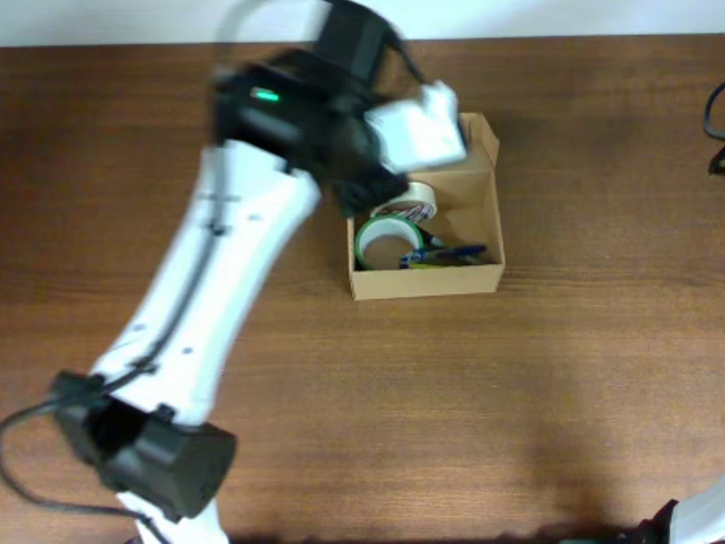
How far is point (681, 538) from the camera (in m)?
0.660
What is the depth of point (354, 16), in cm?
51.7
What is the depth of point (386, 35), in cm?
55.2
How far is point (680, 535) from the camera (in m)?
0.664
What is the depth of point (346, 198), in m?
0.645
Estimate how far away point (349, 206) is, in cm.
64.4
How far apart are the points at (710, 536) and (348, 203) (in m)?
0.432
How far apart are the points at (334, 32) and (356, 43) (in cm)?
1.8
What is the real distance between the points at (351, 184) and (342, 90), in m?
0.136
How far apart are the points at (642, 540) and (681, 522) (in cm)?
5.8
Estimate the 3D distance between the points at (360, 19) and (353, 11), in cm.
0.8
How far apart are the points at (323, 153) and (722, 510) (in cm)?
44.9
